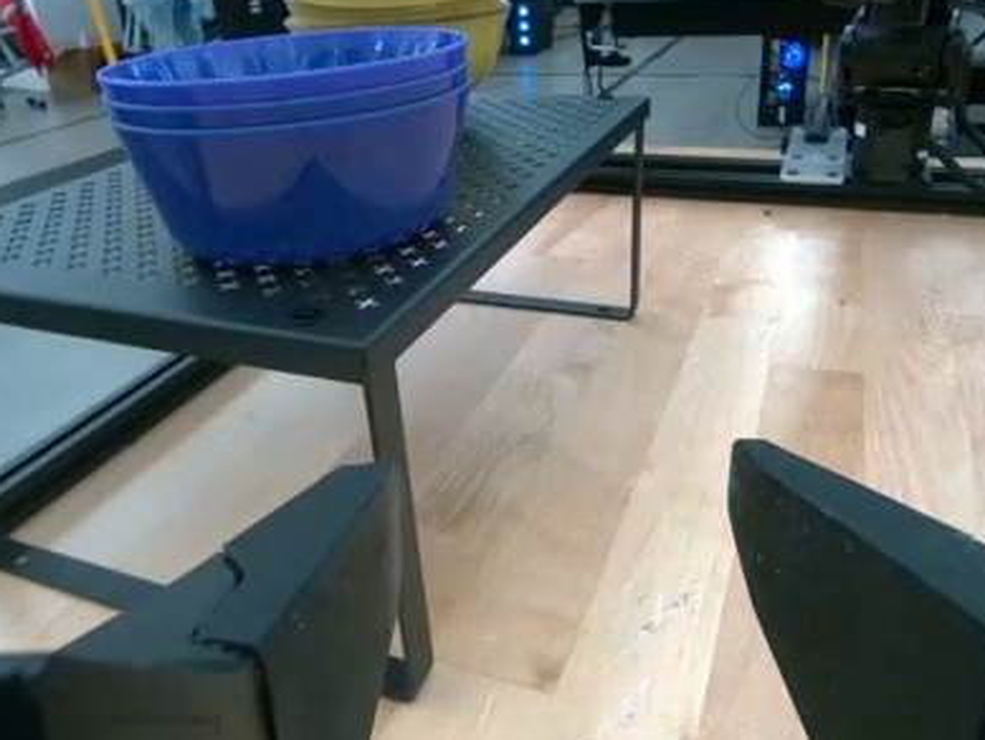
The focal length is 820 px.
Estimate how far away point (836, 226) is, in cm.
62.5
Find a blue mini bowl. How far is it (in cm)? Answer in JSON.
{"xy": [282, 191], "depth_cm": 23.6}
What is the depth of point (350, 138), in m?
0.23
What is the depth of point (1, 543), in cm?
35.1
